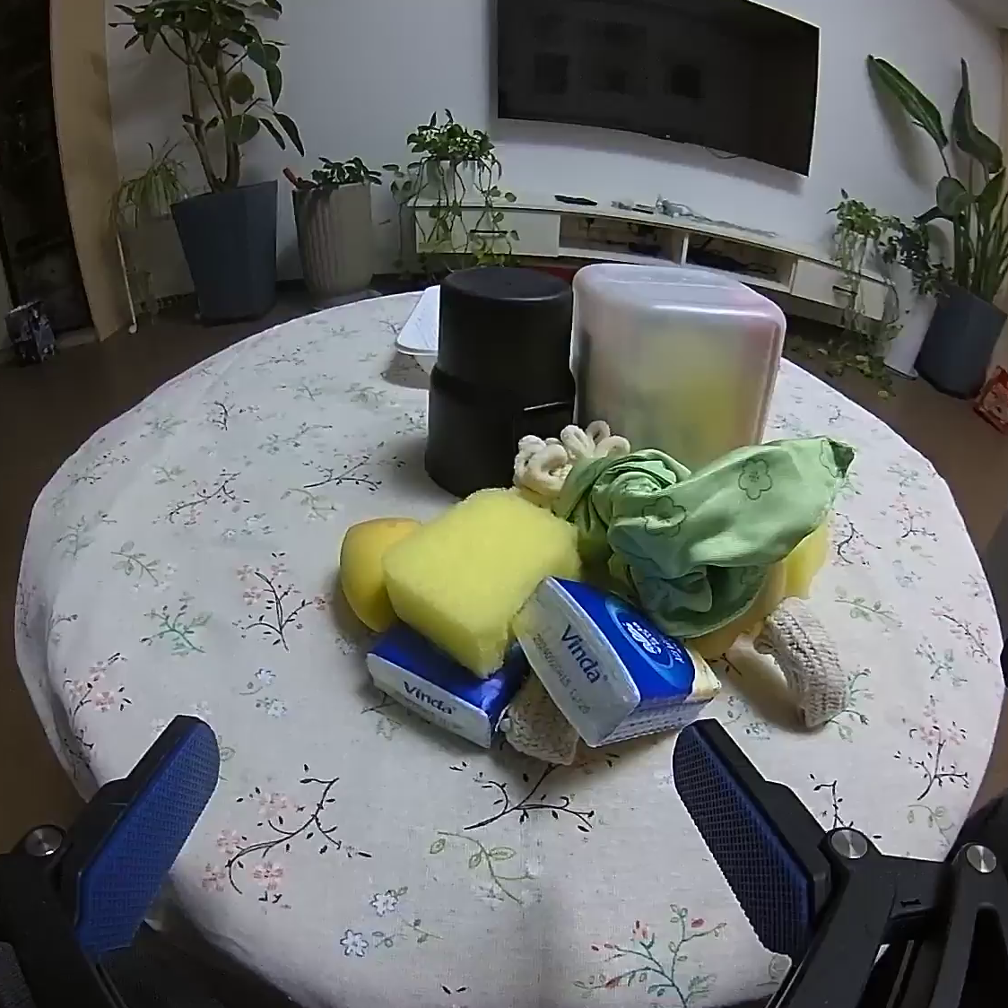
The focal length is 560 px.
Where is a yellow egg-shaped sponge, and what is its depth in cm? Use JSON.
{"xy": [365, 545], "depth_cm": 22.7}
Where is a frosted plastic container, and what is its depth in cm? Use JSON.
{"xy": [673, 351], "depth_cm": 23.1}
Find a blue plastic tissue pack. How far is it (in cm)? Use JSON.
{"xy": [619, 679], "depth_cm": 14.9}
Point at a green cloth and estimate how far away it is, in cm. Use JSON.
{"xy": [689, 545], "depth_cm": 16.6}
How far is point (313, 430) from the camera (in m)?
0.361
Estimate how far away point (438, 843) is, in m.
0.168
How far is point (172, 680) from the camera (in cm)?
21.6
